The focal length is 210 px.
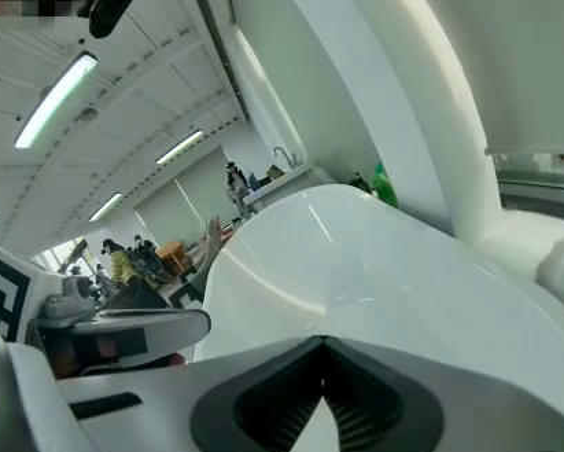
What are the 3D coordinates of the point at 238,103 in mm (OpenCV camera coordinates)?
(-911, -2365, 3802)

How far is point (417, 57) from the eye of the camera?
0.949 ft

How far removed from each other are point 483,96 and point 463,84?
2.11 inches

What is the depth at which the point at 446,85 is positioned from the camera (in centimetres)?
29.8

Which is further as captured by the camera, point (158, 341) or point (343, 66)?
point (343, 66)

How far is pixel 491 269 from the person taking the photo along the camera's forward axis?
0.20m

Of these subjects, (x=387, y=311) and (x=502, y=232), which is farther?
(x=387, y=311)

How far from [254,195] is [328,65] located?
81.7 centimetres

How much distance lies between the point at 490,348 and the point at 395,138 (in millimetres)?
476

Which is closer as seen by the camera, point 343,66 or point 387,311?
point 343,66

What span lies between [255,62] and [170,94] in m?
1.72

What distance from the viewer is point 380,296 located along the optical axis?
73.9 centimetres

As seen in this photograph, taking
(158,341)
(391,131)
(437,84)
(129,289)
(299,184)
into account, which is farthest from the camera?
(129,289)

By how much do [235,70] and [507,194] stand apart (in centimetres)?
305.7

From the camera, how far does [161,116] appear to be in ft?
10.10

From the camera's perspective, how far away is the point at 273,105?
1.84 m

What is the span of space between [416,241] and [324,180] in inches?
35.92

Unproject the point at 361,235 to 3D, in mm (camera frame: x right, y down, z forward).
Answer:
(309, 36, 768)

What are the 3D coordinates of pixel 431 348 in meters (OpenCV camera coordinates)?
(0.407, 0.345, 0.429)

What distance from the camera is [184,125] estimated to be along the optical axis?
3.57m

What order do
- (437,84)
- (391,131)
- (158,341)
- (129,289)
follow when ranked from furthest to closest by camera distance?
1. (129,289)
2. (391,131)
3. (437,84)
4. (158,341)

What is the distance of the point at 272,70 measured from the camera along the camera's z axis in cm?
151.7

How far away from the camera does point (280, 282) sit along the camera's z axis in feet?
3.20
